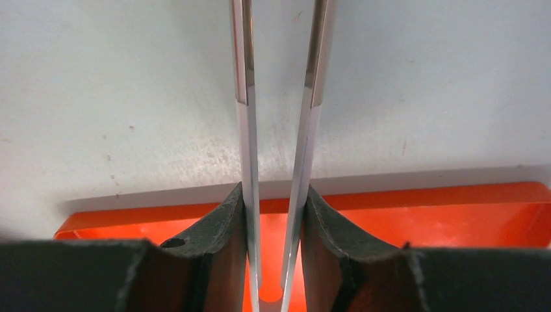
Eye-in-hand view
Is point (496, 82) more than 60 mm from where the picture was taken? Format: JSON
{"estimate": true}
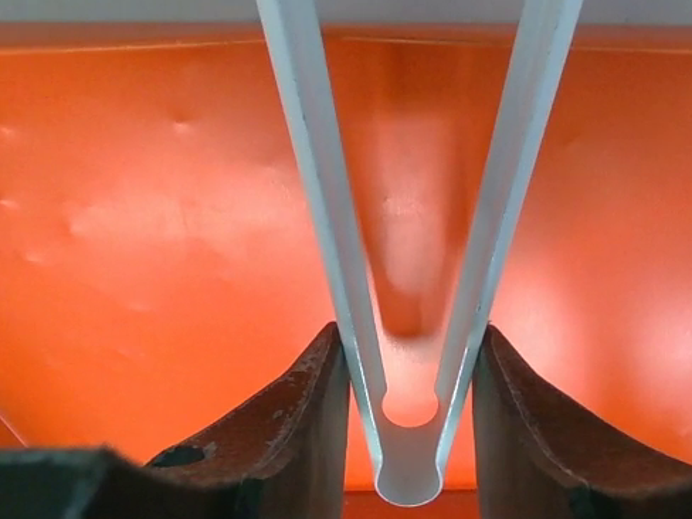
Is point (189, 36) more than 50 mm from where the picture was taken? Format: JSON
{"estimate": true}
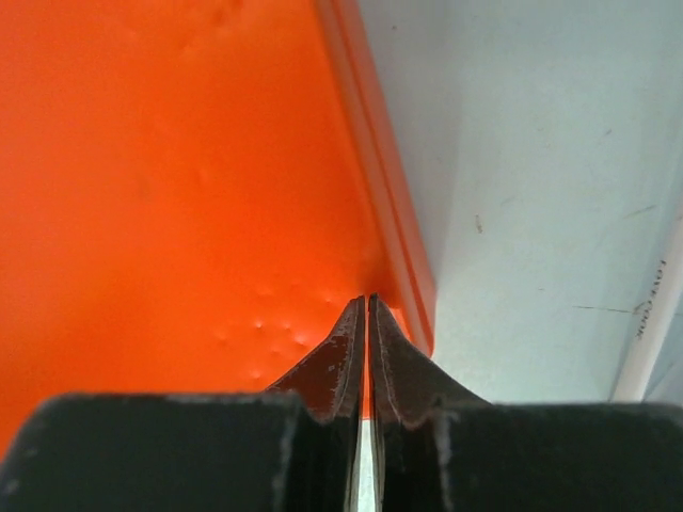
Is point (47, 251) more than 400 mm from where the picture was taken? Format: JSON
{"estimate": false}
